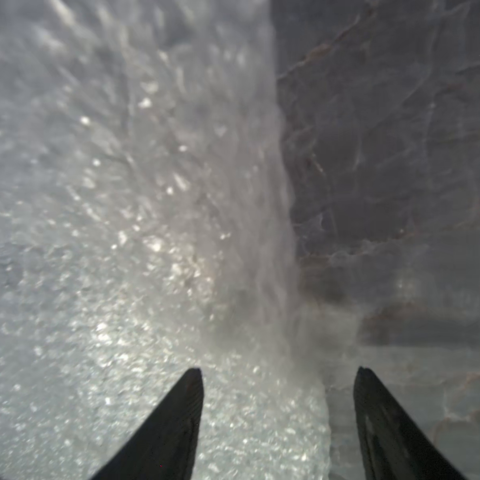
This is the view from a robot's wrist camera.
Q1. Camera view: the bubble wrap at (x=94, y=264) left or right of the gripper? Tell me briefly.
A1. Going by the photo, left.

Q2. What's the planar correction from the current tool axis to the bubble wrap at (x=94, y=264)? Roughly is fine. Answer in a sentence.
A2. Move 3 inches left and 1 inch up.

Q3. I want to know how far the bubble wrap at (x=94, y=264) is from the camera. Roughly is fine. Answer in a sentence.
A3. That's 5 inches.

